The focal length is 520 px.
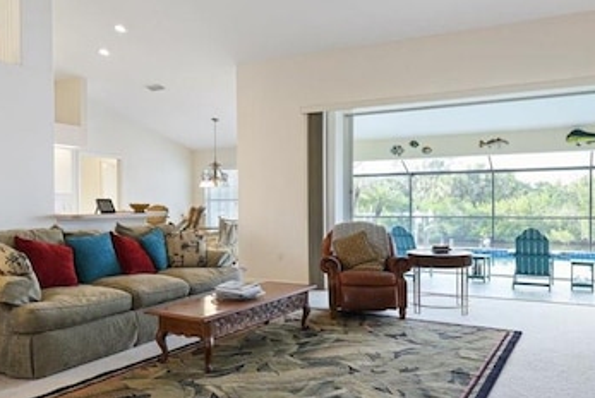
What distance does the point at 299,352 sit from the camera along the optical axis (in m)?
3.86

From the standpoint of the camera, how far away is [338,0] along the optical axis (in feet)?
19.3

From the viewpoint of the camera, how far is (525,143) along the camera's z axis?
9346mm

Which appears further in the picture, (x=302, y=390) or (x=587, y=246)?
(x=587, y=246)

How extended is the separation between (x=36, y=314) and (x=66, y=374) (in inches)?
17.7

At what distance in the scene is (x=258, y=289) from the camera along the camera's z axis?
4.07m

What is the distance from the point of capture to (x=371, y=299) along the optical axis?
4.98 metres

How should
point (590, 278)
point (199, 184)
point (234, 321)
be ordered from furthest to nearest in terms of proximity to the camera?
point (199, 184) > point (590, 278) > point (234, 321)

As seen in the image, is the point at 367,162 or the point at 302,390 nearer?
the point at 302,390

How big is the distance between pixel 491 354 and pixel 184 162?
9.93 meters

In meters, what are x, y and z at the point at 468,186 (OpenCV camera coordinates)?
(3.17, -0.21, 9.50)

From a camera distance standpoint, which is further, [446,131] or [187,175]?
[187,175]

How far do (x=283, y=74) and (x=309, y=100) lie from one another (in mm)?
565

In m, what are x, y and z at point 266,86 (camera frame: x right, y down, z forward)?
(-0.41, -1.53, 7.46)

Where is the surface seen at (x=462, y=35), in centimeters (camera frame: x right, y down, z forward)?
(189, -185, 608)

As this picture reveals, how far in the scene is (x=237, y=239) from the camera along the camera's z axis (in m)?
7.89

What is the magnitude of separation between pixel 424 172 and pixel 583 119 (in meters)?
2.78

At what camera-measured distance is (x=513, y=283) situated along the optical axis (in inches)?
281

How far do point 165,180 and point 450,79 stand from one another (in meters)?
7.63

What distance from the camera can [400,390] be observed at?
3028 millimetres

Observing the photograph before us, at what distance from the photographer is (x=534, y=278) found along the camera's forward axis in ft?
25.3

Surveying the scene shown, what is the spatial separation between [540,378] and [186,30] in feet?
19.3

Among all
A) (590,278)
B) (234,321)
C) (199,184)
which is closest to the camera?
(234,321)
